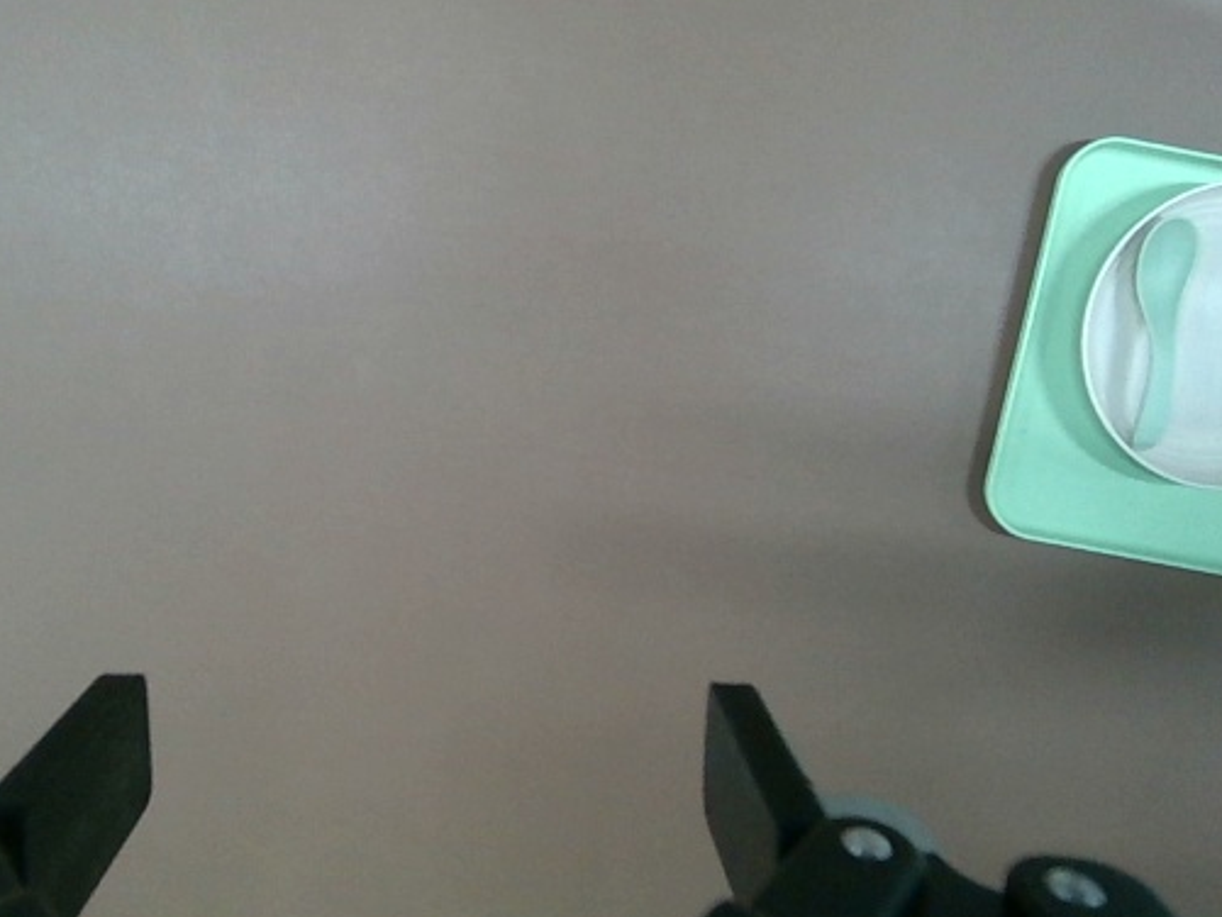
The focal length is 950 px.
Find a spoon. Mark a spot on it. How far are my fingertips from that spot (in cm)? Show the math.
Where the fingertips would meet: at (428, 736), depth ~ 16.4 cm
Spoon: at (1167, 259), depth ~ 60.3 cm
Forward = object depth - fingertip depth = 60.3 - 16.4 = 43.9 cm
Right of the fingertips ~ 44.7 cm
Down from the fingertips ~ -13.9 cm
Total distance = sqrt(forward**2 + right**2 + down**2) = sqrt(43.9**2 + 44.7**2 + (-13.9)**2) = 64.2 cm
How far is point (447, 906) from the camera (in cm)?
65.8
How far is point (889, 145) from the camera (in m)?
0.613
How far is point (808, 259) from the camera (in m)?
0.620
